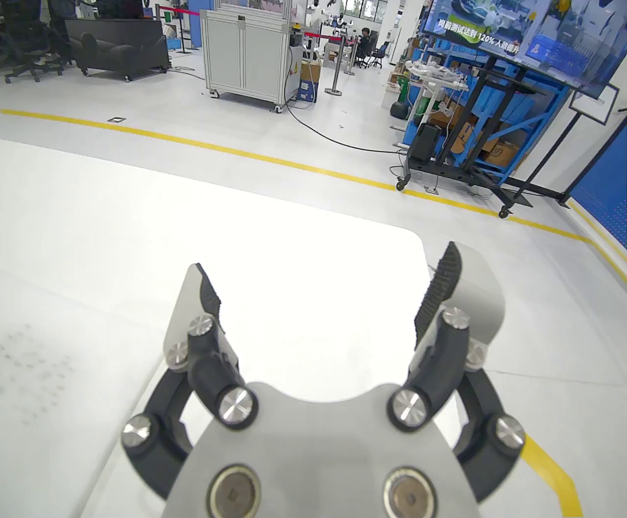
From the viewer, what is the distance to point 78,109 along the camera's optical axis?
7.598ft

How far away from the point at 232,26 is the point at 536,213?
367.1 centimetres

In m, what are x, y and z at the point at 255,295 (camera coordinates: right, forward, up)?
(-0.078, 0.304, -0.061)

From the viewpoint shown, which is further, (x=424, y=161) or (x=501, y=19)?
(x=424, y=161)

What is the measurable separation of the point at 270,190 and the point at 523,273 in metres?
1.86

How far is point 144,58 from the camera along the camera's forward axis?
317.8cm

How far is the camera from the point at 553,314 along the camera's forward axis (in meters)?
1.30

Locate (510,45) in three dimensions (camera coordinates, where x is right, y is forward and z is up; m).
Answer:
(1.237, 1.346, 1.289)

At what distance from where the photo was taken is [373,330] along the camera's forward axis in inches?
11.72

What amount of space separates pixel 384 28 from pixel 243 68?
16.525 feet

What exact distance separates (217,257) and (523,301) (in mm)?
1735

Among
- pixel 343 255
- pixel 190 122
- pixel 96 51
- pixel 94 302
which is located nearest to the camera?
pixel 94 302

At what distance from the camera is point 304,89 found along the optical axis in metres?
3.43

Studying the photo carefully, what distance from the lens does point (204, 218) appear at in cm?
38.6

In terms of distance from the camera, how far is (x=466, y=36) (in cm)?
135.8

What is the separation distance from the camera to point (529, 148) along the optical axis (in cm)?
222.4

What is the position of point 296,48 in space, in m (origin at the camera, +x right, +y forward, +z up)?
(-0.251, 2.734, 2.430)

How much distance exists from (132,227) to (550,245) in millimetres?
2660

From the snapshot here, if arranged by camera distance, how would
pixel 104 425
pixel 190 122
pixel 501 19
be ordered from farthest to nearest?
pixel 190 122
pixel 501 19
pixel 104 425

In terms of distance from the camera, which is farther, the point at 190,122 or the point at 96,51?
the point at 96,51

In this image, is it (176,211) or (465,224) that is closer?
(176,211)

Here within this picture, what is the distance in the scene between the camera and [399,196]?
1.96m

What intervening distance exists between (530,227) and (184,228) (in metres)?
2.62
